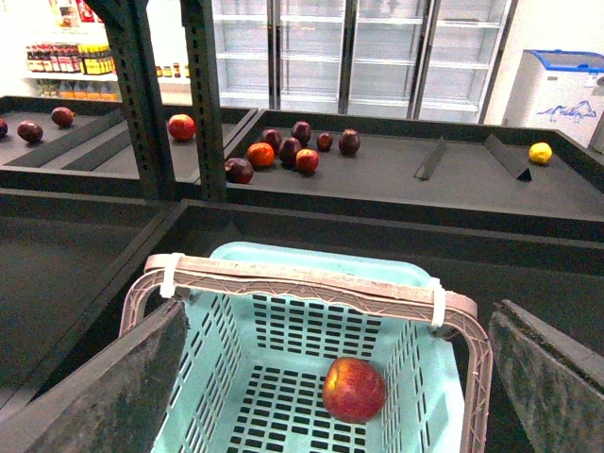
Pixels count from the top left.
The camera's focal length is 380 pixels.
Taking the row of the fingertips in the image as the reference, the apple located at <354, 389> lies below it.
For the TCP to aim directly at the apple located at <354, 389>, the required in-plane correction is 6 centimeters to the right and 35 centimeters down.
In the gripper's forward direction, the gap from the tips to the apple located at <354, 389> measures 24 centimeters.
